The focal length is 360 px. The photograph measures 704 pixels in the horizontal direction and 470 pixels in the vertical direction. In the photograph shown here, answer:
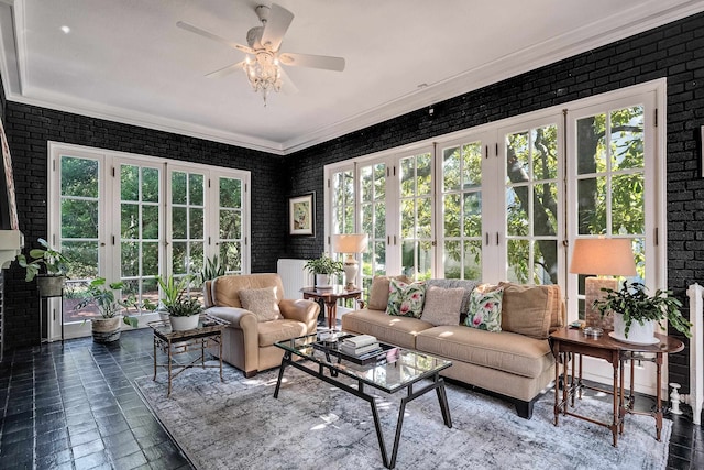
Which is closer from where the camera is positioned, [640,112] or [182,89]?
[640,112]

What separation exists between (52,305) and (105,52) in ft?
10.0

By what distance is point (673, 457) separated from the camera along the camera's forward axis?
6.66 ft

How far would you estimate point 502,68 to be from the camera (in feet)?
11.5

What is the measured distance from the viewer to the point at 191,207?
5.48 meters

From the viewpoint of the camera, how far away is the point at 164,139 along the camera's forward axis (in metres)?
5.22

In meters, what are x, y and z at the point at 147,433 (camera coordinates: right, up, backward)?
(-1.30, -1.26, -2.31)

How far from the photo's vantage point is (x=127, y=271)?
16.1 ft

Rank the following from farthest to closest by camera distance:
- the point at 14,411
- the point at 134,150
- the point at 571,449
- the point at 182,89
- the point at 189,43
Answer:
the point at 134,150, the point at 182,89, the point at 189,43, the point at 14,411, the point at 571,449

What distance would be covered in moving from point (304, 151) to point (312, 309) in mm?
3346

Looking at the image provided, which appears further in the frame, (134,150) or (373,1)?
(134,150)

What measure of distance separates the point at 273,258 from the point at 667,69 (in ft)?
18.2

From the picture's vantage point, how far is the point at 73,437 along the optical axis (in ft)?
7.42

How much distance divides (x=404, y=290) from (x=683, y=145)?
98.6 inches

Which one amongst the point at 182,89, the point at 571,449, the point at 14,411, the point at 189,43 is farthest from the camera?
the point at 182,89

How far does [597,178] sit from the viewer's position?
10.1ft

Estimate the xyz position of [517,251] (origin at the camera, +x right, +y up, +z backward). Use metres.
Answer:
(1.62, -0.16, -3.55)

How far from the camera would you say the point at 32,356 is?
3840mm

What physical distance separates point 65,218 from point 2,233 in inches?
96.1

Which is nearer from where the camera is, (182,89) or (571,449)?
(571,449)

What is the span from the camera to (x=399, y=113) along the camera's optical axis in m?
4.59

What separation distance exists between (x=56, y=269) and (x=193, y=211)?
6.11 ft

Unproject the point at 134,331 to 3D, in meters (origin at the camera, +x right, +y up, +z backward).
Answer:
(-2.92, -1.30, -4.87)
